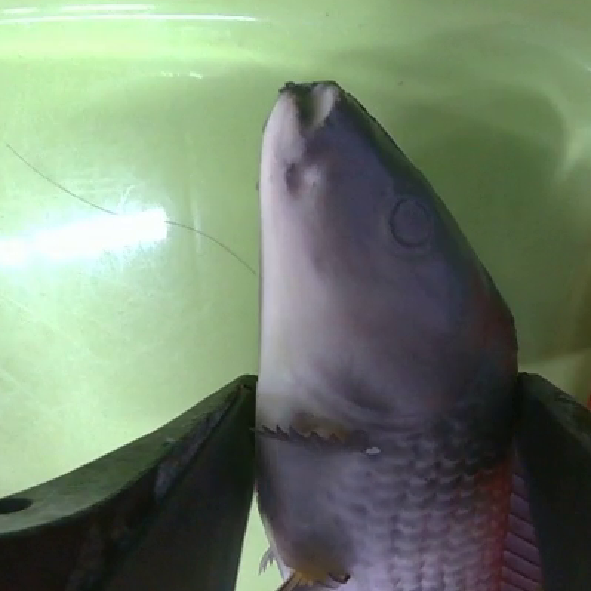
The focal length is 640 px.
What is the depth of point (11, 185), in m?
0.135
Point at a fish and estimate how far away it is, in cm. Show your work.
Pixel: (391, 493)
Edges: (260, 367), (518, 369)
Size in the image = sqrt((518 - 260)^2 + (369 - 367)^2) = 258 px
Real size: about 5.0 cm
Distance from the camera = focal length * real size / size in the image = 640 * 5.0 / 258 = 12.4 cm
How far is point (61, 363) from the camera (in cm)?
14.9
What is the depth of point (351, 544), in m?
0.122
